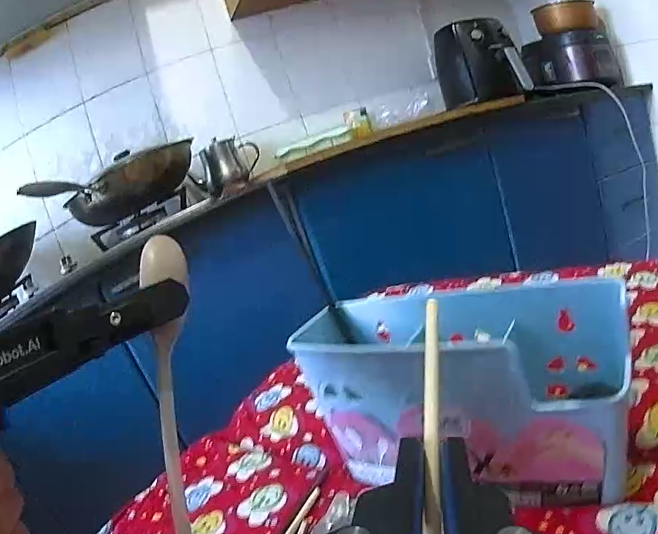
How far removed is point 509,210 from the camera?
3.332 feet

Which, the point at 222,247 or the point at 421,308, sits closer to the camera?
the point at 421,308

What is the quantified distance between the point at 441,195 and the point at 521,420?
799 millimetres

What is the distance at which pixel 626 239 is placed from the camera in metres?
1.205

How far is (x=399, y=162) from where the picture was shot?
2.942ft

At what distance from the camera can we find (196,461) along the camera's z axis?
0.385 metres

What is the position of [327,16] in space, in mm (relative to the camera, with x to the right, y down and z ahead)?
(-47, -825, 1320)

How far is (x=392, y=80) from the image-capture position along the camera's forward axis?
141.9 cm

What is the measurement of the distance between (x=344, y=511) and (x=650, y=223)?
150.3cm

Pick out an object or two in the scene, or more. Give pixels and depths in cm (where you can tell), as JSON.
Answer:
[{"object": "light blue utensil box", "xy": [500, 386], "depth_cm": 19.0}, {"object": "wooden chopstick", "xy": [430, 386]}]

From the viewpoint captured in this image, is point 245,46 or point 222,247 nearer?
point 222,247

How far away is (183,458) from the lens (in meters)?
0.398

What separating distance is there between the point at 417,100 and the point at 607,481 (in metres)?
1.135

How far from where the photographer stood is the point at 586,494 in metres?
0.187

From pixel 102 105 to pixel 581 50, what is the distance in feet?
4.710

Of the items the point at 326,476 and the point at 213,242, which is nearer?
the point at 326,476

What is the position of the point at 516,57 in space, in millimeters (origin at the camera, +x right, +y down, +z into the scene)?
(493, -622, 1110)

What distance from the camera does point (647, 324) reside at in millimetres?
308
